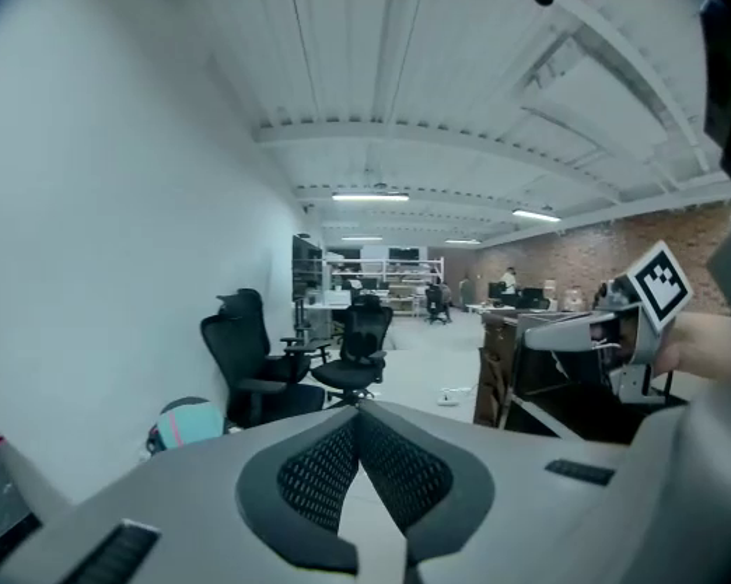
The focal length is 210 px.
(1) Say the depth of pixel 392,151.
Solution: 253.5 cm
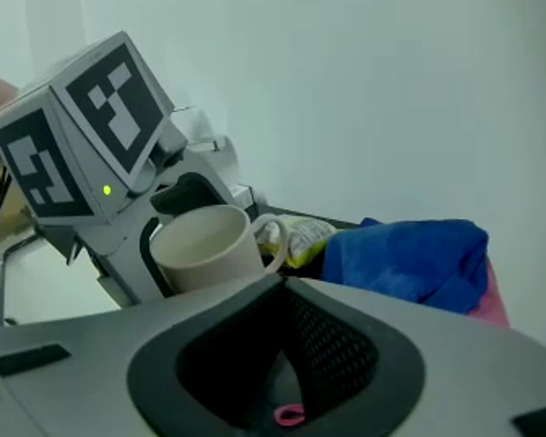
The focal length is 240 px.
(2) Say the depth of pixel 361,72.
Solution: 22.5 cm
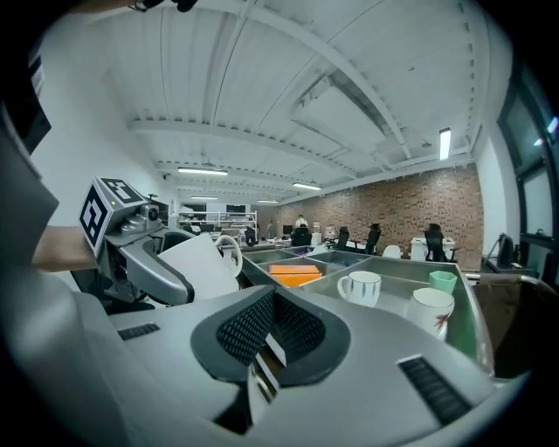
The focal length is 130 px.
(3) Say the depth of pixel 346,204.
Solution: 428.3 cm
